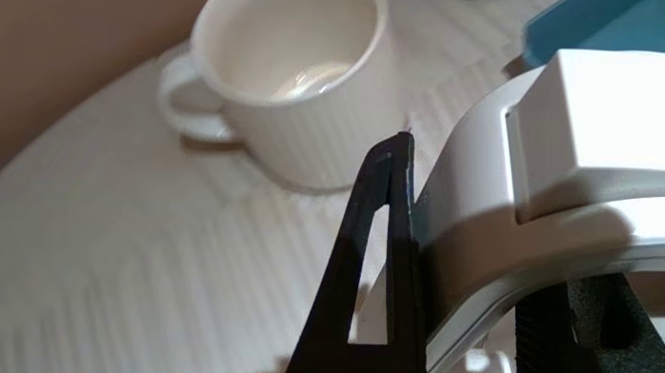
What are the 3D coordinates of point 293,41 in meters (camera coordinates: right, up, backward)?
(-0.020, 0.083, -0.351)

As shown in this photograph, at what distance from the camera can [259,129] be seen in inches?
12.29

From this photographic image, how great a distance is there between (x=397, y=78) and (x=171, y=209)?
6.18 inches

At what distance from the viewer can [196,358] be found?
33.2 cm

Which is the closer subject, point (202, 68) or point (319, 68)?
point (202, 68)

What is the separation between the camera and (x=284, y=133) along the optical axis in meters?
0.307

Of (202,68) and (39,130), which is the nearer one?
(202,68)

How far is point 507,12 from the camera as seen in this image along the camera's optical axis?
0.398m

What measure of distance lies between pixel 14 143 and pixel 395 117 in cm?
26.1

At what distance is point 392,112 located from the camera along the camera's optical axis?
33.4cm

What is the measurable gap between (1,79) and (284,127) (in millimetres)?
198

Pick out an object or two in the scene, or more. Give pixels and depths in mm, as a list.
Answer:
- wider handled cup [284,66]: 362 mm

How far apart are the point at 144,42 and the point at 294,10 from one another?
133 millimetres

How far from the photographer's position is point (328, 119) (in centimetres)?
30.1

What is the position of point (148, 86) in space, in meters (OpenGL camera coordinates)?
(-0.121, 0.068, -0.427)

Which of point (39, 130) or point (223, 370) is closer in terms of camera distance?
point (223, 370)

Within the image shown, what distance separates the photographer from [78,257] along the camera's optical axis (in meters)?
0.377

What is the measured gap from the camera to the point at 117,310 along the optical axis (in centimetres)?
35.5
